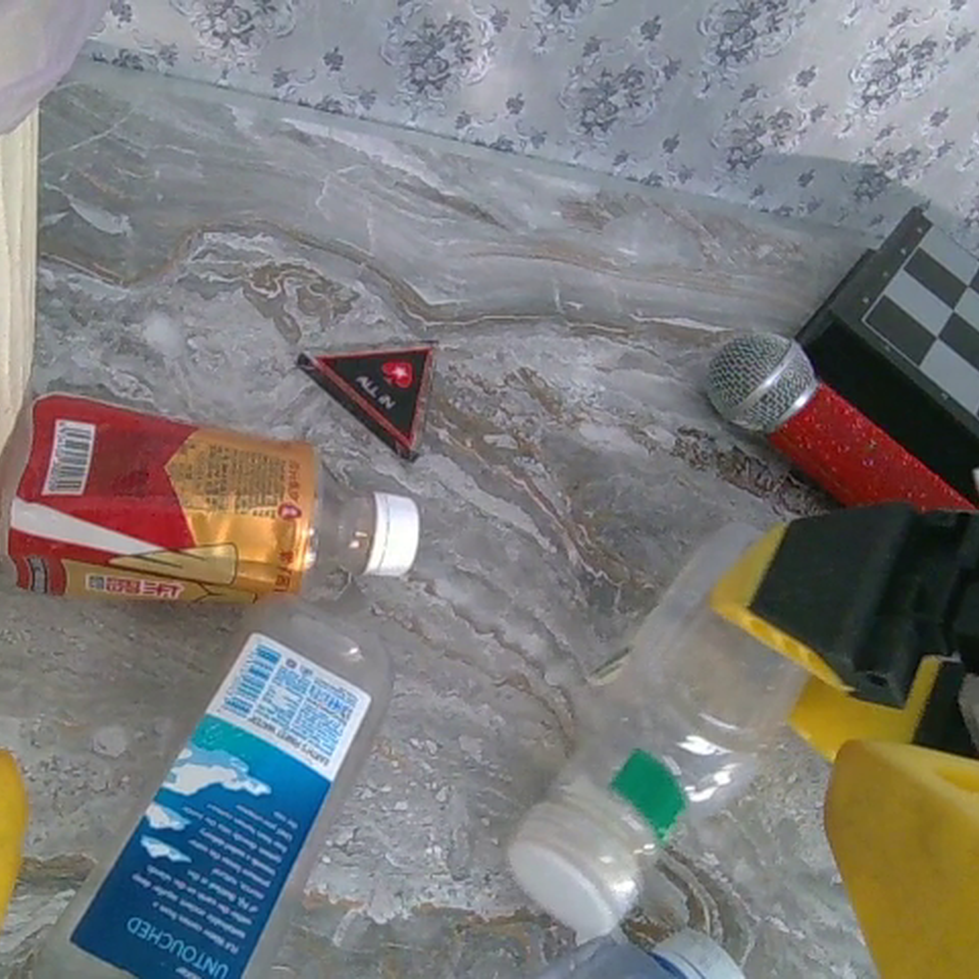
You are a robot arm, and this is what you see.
Side of the red-and-black triangle the gripper is on (as seen in the image): right
Measured from the gripper's fingertips, the closer of the red-label bottle at (166, 525) and the blue-label bottle at (233, 804) is the blue-label bottle.
Decreasing the gripper's distance from the small green label requires a lateral move to the right.
Vertical direction in the photo, the red-label bottle at (166, 525) to the small green label: down.
With the blue-label bottle at (233, 804) as reference, camera depth of the red-and-black triangle: farther.
